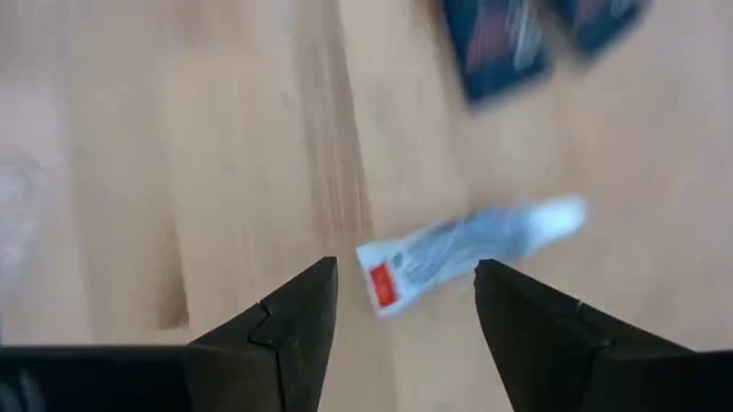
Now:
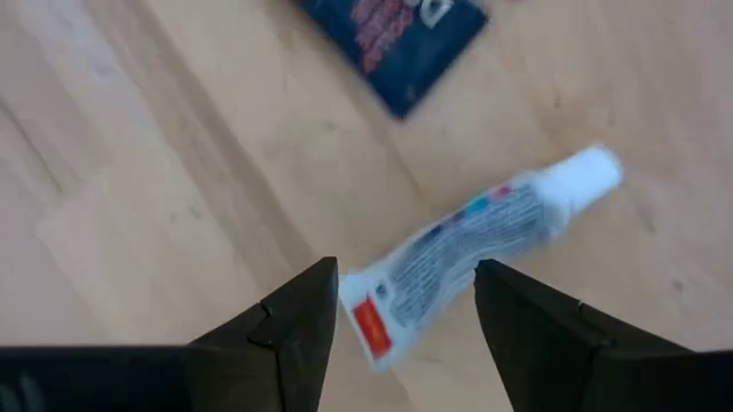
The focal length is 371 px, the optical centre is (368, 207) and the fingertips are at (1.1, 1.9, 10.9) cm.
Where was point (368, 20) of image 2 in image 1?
[481, 36]
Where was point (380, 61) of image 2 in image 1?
[478, 70]
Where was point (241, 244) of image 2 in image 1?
[315, 166]
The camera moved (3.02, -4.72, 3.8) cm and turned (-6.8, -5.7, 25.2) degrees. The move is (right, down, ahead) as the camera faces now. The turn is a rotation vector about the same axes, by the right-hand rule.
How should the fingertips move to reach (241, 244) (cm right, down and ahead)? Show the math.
Match in image 1: (315, 166)
Lens distortion: small
With the camera's turn undone = (315, 166) rotated by (6.8, 5.7, -25.2) degrees = (329, 142)
Parallax in y = 142 - 244 = -102 px
Pixels from centre = 142 - 207 = -65 px
Depth = (focal length · move down - pixels from centre · move ahead) / parallax = (371 · (-4.72) - (-65) · 3.8) / (-102) = (-1751.12 - (-247)) / (-102) = -1504.12 / (-102) = 14.7 cm
Right of the camera = (x - centre x) · depth / focal length = (241 - 368) · 14.7 / 371 = -5.0 cm
Down from the camera = (y - centre y) · depth / focal length = (244 - 207) · 14.7 / 371 = 1.5 cm
Offset = (right, down, depth) - fingertips = (-5.0, 1.5, 14.7) - (1.1, 1.9, 10.9) = (-6.1, -0.4, 3.8) cm
If I closed now, would that point be between the fingertips? no
